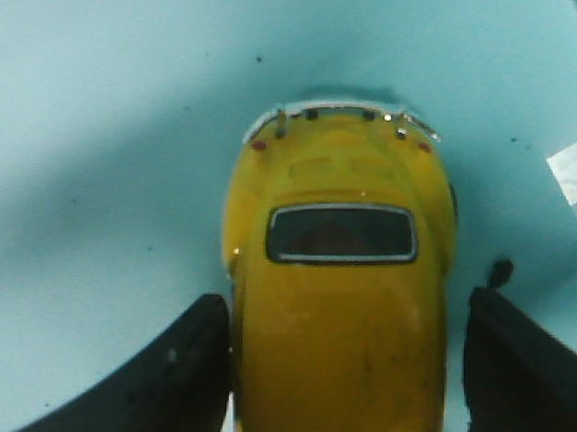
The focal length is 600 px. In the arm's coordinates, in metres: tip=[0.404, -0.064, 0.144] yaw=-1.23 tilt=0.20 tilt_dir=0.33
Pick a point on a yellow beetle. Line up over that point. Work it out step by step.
Yellow beetle: pixel (339, 326)
Where the gripper would land: (340, 364)
Offset right in the image ≈ -0.001 m
Offset up in the image ≈ 0.013 m
Image right, in the arm's axes = (cos(yaw), sin(yaw)) = (cos(-1.23), sin(-1.23)) = (0.334, -0.942)
Image up, in the arm's axes = (-sin(yaw), cos(yaw)) = (0.942, 0.334)
Move = offset right · image right + offset up · image up = -0.001 · (0.334, -0.942) + 0.013 · (0.942, 0.334) = (0.012, 0.005) m
New position = tip + move = (0.404, -0.064) + (0.012, 0.005) = (0.416, -0.059) m
Distance to move = √(0.012² + 0.005²) = 0.013 m
Lined up before moving (within 0.02 m)? 0.013 < 0.02, so yes
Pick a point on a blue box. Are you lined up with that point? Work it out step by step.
Blue box: pixel (97, 71)
Where the gripper would land: (340, 364)
Offset right in the image ≈ -0.053 m
Offset up in the image ≈ 0.054 m
Image right, in the arm's axes = (cos(yaw), sin(yaw)) = (cos(-1.23), sin(-1.23)) = (0.334, -0.942)
Image up, in the arm's axes = (-sin(yaw), cos(yaw)) = (0.942, 0.334)
Move = offset right · image right + offset up · image up = -0.053 · (0.334, -0.942) + 0.054 · (0.942, 0.334) = (0.033, 0.068) m
New position = tip + move = (0.404, -0.064) + (0.033, 0.068) = (0.437, 0.004) m
Distance to move = √(0.033² + 0.068²) = 0.076 m
Lined up (within 0.02 m)? 0.076 ≥ 0.02, so no
